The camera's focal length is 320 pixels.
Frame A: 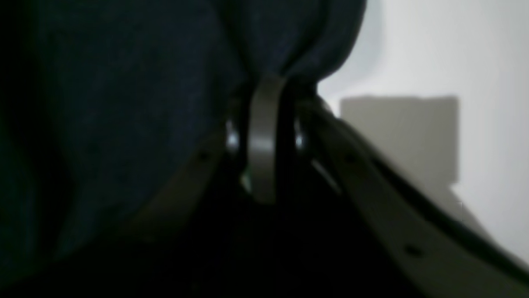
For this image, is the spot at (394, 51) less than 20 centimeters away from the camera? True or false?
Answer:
true
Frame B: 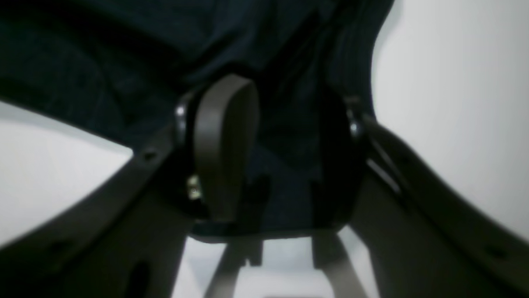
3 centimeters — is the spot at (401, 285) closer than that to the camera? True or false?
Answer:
false
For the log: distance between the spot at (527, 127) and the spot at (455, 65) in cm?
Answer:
Close to 6.6 centimeters.
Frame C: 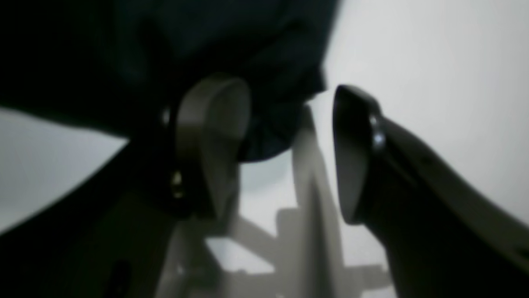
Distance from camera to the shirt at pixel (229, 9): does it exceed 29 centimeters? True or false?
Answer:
false
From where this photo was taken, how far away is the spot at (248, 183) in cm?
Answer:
Approximately 13.3 centimeters.
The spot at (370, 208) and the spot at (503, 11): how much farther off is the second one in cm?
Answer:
6.5 centimeters behind.
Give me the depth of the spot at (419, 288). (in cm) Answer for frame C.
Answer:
It's roughly 7.2 centimeters from the lens.
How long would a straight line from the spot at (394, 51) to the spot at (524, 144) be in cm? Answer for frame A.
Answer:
Approximately 5.2 centimeters.
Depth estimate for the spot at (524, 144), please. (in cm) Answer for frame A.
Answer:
Roughly 10.1 centimeters from the viewpoint.
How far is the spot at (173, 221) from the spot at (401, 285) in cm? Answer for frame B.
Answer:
My estimate is 5.8 centimeters.
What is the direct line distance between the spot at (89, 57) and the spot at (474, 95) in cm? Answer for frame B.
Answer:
approx 25.2 centimeters
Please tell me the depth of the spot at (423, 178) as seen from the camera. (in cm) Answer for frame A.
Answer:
Its depth is about 10.6 centimeters.
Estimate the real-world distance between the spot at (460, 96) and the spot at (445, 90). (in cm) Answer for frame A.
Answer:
Roughly 0.5 centimeters.
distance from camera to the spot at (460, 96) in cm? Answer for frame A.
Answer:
Close to 10.3 centimeters.
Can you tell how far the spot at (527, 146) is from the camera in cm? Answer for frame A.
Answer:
It's roughly 10.1 centimeters from the lens.
